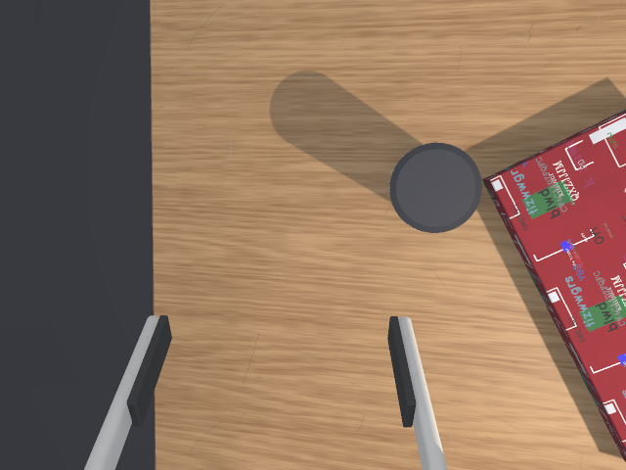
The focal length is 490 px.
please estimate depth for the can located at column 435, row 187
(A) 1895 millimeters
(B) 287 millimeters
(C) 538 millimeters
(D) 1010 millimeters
B

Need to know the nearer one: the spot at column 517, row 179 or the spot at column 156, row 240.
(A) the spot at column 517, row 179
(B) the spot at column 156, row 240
A

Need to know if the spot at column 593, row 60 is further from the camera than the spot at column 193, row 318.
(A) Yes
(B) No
B

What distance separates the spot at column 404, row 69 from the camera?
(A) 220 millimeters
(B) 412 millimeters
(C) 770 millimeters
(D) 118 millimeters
B

